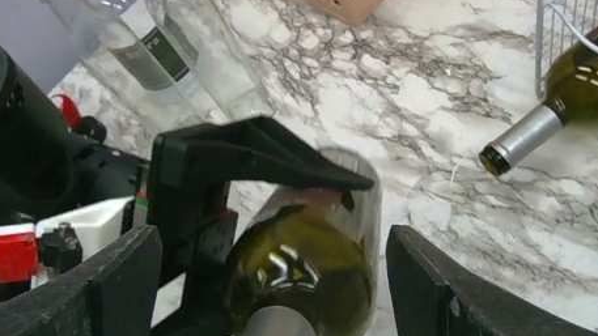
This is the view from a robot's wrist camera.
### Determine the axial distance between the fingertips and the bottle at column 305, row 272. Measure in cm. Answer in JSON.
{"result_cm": 3.9}

